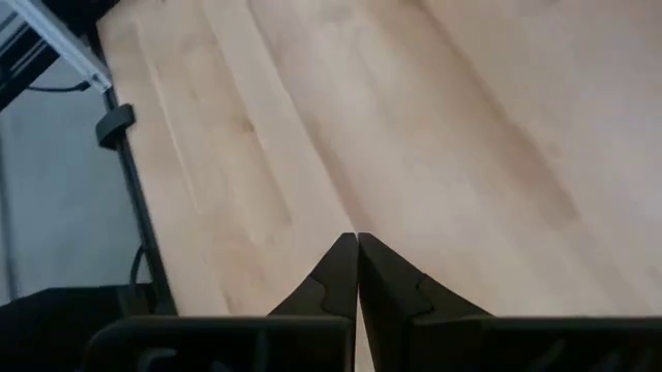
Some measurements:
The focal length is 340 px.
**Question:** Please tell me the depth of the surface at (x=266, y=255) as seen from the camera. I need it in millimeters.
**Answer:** 295 mm

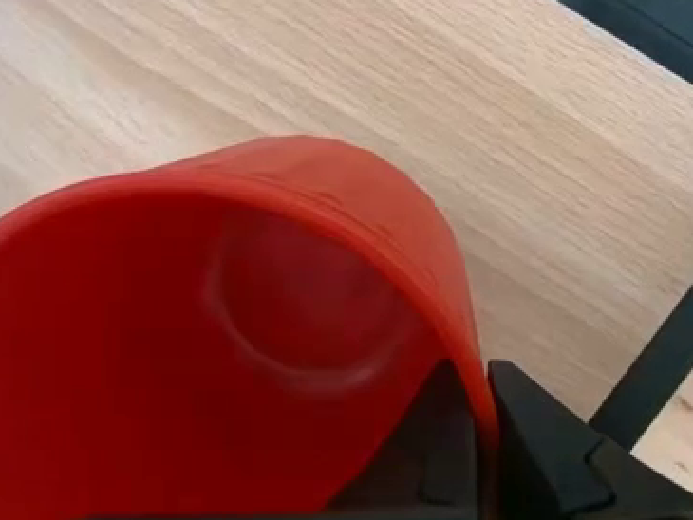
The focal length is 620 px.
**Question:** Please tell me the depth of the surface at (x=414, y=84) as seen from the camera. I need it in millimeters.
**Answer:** 198 mm

